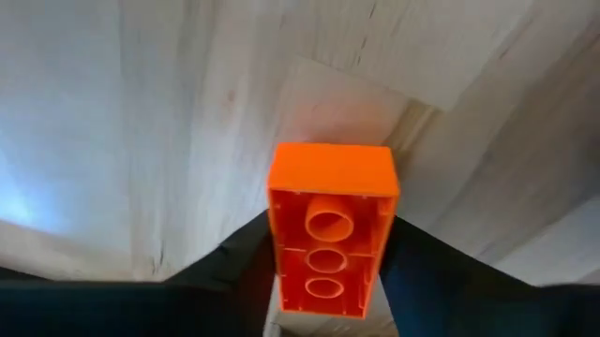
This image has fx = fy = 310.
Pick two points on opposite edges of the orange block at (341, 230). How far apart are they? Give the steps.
Actual span ≈ 3.1 cm
Opposite edges: (271, 227), (388, 233)
Apparent span = √((388 - 271)² + (233 - 227)²) = 117 px
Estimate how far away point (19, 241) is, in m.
0.14
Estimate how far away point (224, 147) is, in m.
0.10
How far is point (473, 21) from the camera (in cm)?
6.6
